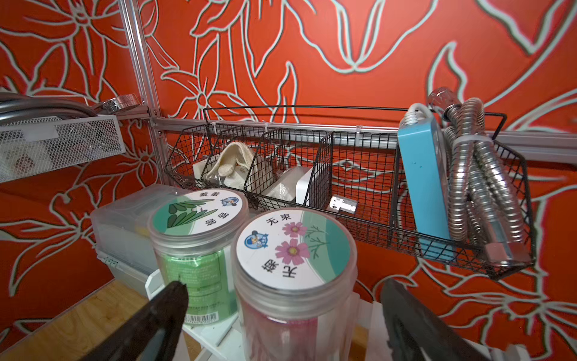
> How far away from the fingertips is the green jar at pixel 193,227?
3.8in
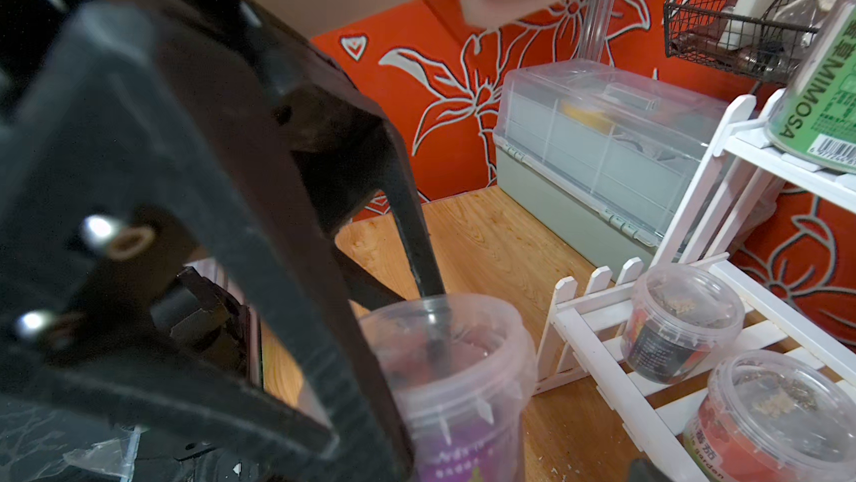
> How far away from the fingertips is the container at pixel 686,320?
8.4in
